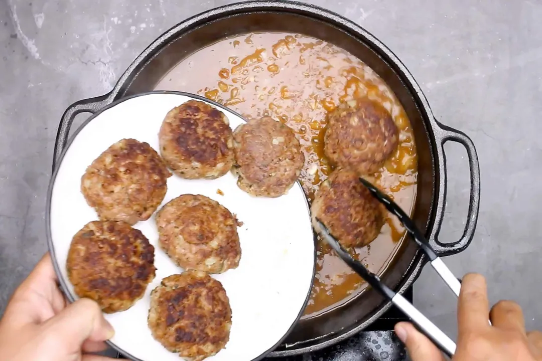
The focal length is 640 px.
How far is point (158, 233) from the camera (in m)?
0.602
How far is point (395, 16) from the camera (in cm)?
76.4
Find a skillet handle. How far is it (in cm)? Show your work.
Position in the image: (473, 198)
Opposite edges: (453, 253), (460, 131)
Size in the image = sqrt((460 - 453)^2 + (253 - 131)^2) = 122 px
True size ≈ 12.0 cm
Distance from the camera = focal length * true size / size in the image = 640 * 12.0 / 122 = 63.0 cm
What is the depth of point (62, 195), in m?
0.574
